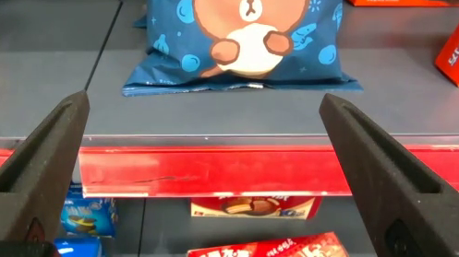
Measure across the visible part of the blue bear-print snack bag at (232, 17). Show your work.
Real size ≈ 16.7 cm
Edge pixels: (147, 20), (341, 14)
Size in pixels = √((341 − 147)² + (20 − 14)²) = 194 px
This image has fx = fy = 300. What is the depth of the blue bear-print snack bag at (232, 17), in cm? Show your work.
Distance from the camera = focal length × real size ÷ size in pixels = 300 × 16.7 ÷ 194 = 25.8 cm
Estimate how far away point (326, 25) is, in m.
0.253
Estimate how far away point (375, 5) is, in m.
0.420
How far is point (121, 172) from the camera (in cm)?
23.7
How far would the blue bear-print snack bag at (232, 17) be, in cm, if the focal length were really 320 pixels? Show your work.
Distance from the camera = focal length × real size ÷ size in pixels = 320 × 16.7 ÷ 194 = 27.5 cm
